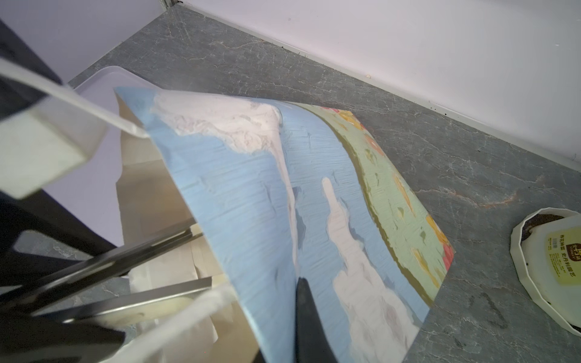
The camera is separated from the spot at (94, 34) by 501 mm.
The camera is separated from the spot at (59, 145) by 63 mm.
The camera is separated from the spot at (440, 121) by 403 mm.
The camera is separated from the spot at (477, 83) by 374 mm.
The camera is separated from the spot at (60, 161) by 65 mm.
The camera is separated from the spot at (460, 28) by 332 mm.
